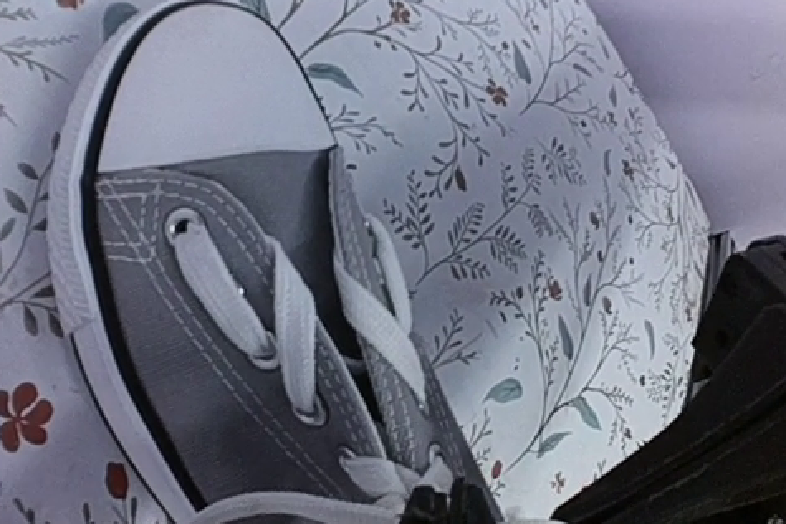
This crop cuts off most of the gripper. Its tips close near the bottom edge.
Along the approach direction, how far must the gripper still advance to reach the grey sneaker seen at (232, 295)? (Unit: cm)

3.4 centimetres.

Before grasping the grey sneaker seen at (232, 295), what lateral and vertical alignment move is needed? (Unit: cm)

Move the gripper 4.6 centimetres left and 2.4 centimetres up.

